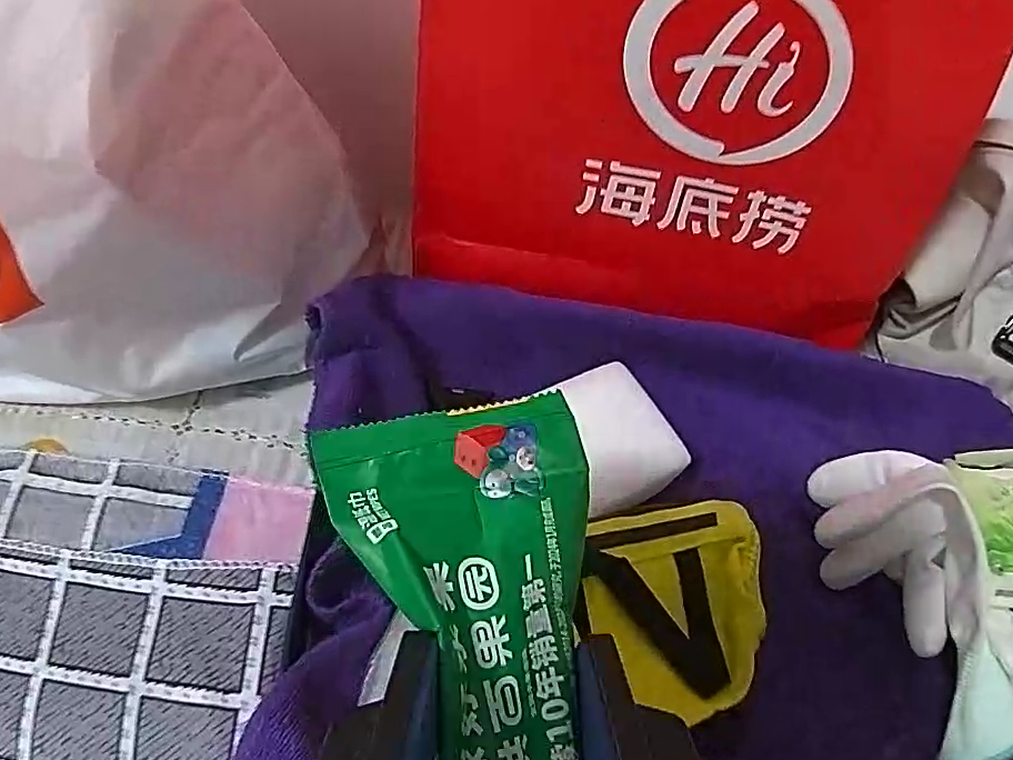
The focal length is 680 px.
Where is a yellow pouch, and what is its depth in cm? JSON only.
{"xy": [684, 588], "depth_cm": 22.1}
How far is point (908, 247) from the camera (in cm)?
25.5
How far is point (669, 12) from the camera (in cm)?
18.4
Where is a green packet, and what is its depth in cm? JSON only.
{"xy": [507, 655], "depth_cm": 11.8}
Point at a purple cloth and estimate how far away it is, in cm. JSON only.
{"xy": [829, 421], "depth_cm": 30.4}
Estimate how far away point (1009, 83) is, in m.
0.275
